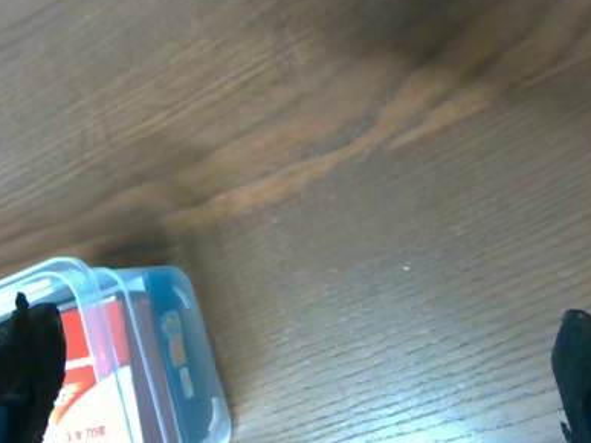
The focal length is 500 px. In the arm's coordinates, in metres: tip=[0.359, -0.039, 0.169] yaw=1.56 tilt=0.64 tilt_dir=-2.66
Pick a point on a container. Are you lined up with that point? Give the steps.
Container: pixel (141, 394)
Spot straight below the gripper: (422, 273)
Error right in the image ≈ -0.131 m
Error up in the image ≈ -0.060 m
Image right, in the arm's axes = (cos(yaw), sin(yaw)) = (cos(1.56), sin(1.56)) = (0.011, 1.000)
Image up, in the arm's axes = (-sin(yaw), cos(yaw)) = (-1.000, 0.011)
Move = error right · image right + error up · image up = -0.131 · (0.011, 1.000) + (-0.060) · (-1.000, 0.011) = (0.059, -0.132) m
Target = tip + move = (0.359, -0.039) + (0.059, -0.132) = (0.418, -0.171) m
Length of the move = √(0.059² + (-0.132)²) = 0.145 m
Lined up (within 0.02 m)? 0.145 ≥ 0.02, so no
